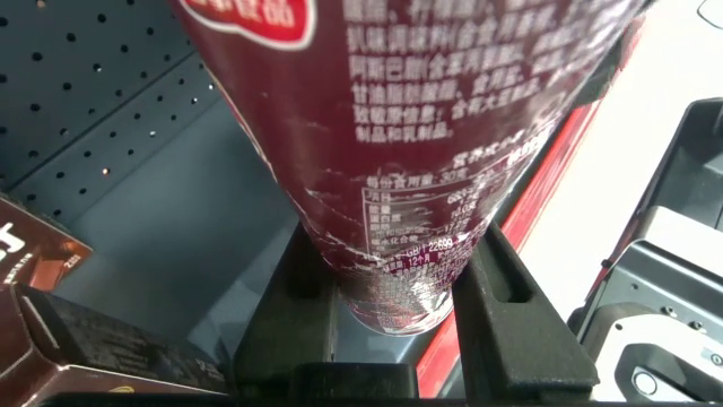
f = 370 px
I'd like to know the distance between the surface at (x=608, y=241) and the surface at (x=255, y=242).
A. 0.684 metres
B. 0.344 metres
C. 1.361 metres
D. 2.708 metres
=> B. 0.344 metres
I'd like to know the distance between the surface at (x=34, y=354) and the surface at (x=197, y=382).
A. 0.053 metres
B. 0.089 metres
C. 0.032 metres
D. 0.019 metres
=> B. 0.089 metres
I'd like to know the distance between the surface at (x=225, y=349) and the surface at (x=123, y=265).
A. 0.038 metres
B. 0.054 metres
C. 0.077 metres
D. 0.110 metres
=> D. 0.110 metres
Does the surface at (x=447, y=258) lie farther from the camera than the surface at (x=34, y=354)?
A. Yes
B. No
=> B. No
